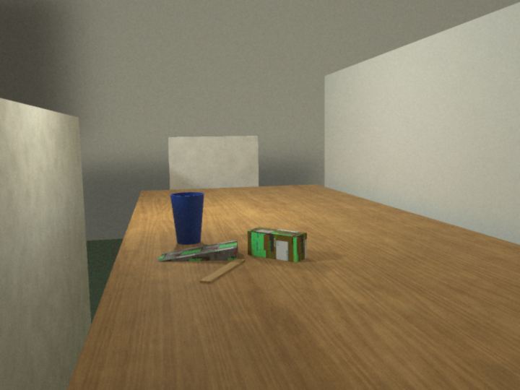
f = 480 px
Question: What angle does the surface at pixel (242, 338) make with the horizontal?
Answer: 0 deg

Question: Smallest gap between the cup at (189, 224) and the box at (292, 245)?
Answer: 0.14 m

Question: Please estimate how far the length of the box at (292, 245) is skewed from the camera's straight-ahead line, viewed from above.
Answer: 55 deg

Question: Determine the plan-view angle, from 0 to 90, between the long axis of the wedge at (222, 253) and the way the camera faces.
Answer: 89 deg

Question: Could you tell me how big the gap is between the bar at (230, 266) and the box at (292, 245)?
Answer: 0.04 m

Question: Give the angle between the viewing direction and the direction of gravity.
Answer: 83 deg

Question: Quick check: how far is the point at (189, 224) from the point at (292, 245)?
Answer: 0.24 m

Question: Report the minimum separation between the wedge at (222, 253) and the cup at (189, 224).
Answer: 0.07 m

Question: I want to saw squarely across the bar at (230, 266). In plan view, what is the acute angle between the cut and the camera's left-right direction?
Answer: 21 deg

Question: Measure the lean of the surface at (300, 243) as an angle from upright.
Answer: 0 deg

